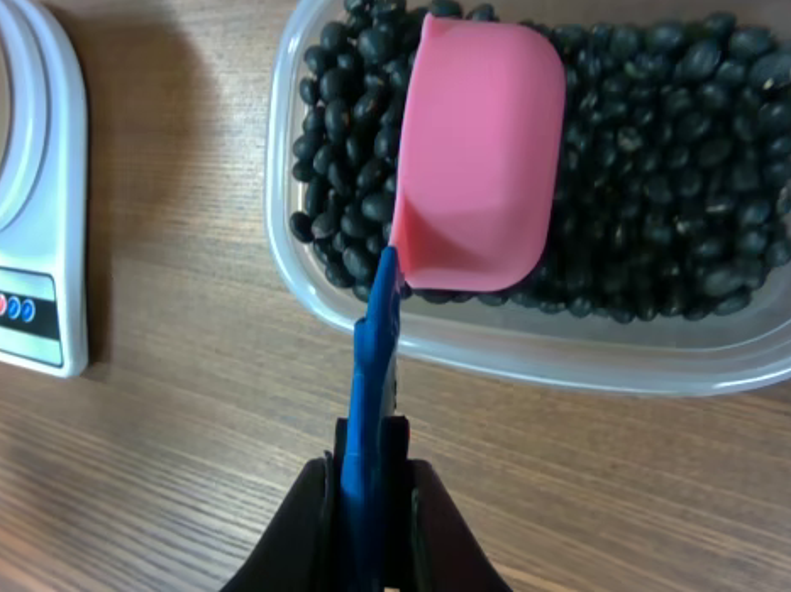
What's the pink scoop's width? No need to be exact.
0.04 meters
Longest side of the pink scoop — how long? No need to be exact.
0.06 meters
